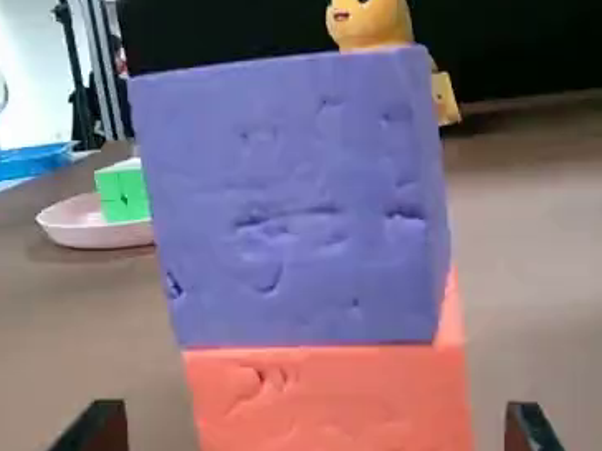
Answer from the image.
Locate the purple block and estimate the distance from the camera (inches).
(295, 202), 5 inches
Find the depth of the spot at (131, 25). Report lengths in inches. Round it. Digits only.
53
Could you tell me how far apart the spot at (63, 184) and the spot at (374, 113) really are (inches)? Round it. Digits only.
32
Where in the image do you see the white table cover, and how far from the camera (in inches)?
white table cover not visible
